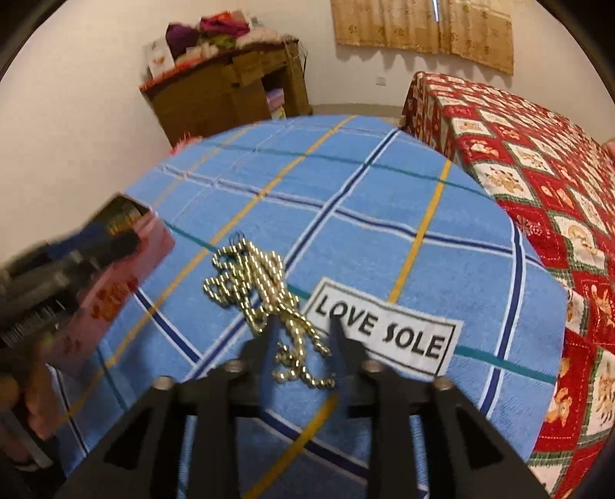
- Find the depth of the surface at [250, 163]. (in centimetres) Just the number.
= 28.0
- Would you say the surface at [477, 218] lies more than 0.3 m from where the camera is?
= no
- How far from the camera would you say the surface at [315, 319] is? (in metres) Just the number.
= 0.145
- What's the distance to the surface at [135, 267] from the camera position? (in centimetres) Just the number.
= 18.5
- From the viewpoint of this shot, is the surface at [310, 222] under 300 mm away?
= yes
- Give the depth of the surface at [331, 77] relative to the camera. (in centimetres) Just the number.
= 156.6
